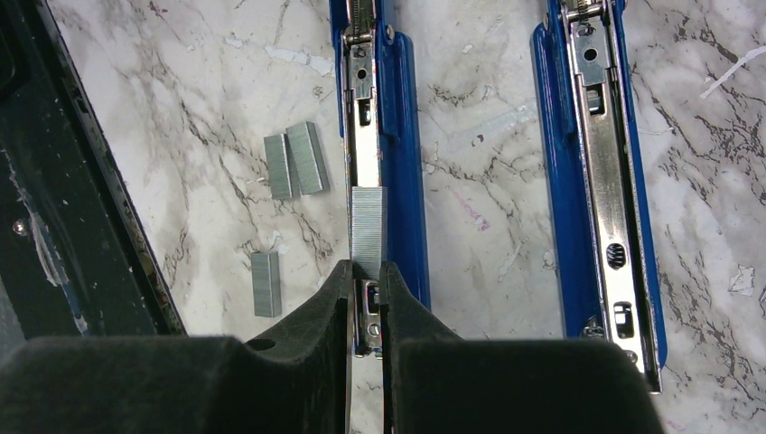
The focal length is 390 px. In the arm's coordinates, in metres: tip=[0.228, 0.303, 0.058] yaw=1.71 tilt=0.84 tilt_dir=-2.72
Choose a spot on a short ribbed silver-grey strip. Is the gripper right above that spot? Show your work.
Short ribbed silver-grey strip: at (302, 133)
Going straight down, the gripper lands at: (403, 250)
Error right in the image: about -0.049 m
Error up in the image: about 0.058 m
Image right, in the arm's axes = (cos(yaw), sin(yaw)) = (cos(1.71), sin(1.71)) = (-0.139, 0.990)
Image up, in the arm's axes = (-sin(yaw), cos(yaw)) = (-0.990, -0.139)
Move = error right * image right + error up * image up = -0.049 * (-0.139, 0.990) + 0.058 * (-0.990, -0.139) = (-0.051, -0.057) m
Goal = tip + move = (0.228, 0.303) + (-0.051, -0.057) = (0.177, 0.246) m
Distance to move = sqrt((-0.051)^2 + (-0.057)^2) = 0.076 m
Lined up (within 0.02 m)? 0.076 >= 0.02, so no
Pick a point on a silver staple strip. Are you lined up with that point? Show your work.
Silver staple strip: at (368, 196)
Going straight down, the gripper lands at: (403, 250)
Error right in the image: about 0.000 m
Error up in the image: about 0.028 m
Image right, in the arm's axes = (cos(yaw), sin(yaw)) = (cos(1.71), sin(1.71)) = (-0.139, 0.990)
Image up, in the arm's axes = (-sin(yaw), cos(yaw)) = (-0.990, -0.139)
Move = error right * image right + error up * image up = 0.000 * (-0.139, 0.990) + 0.028 * (-0.990, -0.139) = (-0.028, -0.004) m
Goal = tip + move = (0.228, 0.303) + (-0.028, -0.004) = (0.200, 0.299) m
Distance to move = sqrt((-0.028)^2 + (-0.004)^2) = 0.028 m
Lined up (within 0.02 m)? 0.028 >= 0.02, so no
